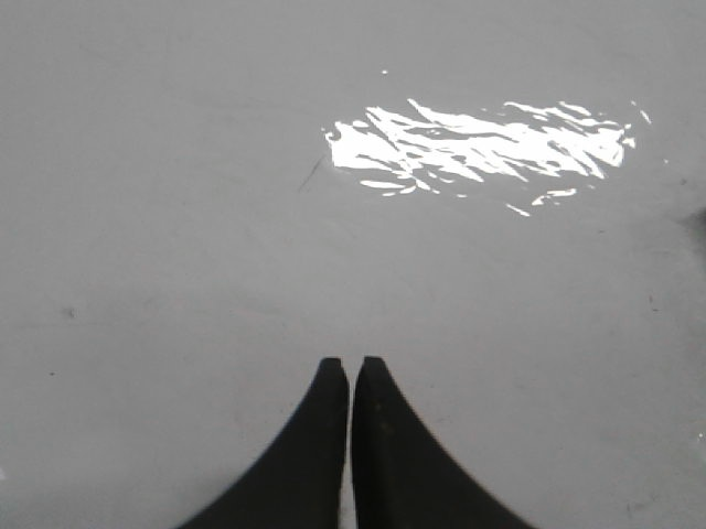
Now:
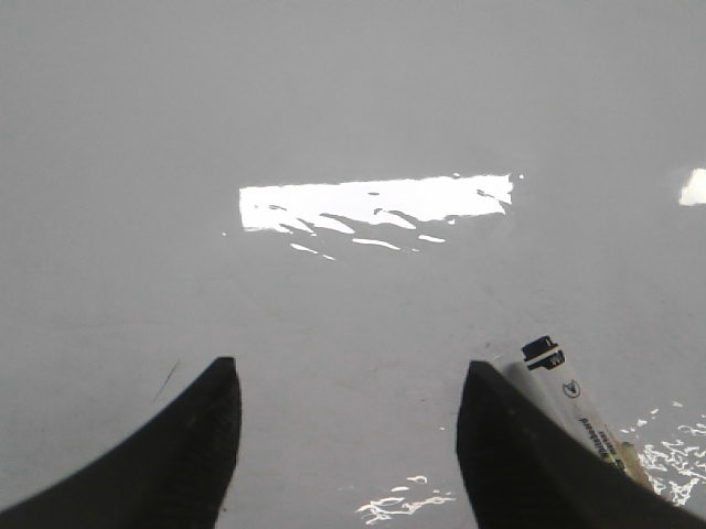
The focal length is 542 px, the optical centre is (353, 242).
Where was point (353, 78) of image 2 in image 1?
out of view
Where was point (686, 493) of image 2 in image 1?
out of view
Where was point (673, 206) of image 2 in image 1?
out of view
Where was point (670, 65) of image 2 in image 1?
out of view
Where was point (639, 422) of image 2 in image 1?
out of view
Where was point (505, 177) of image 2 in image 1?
out of view
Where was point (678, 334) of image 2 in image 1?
out of view
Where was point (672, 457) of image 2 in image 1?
out of view
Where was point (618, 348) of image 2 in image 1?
out of view
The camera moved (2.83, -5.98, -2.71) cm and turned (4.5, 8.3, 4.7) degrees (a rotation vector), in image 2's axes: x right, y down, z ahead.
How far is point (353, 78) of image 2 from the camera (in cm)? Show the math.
Match in image 1: out of view, so can't triangulate
Estimated depth ≈ 27.1 cm
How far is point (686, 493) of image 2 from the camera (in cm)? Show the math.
Match in image 1: out of view, so can't triangulate
Estimated depth ≈ 23.4 cm
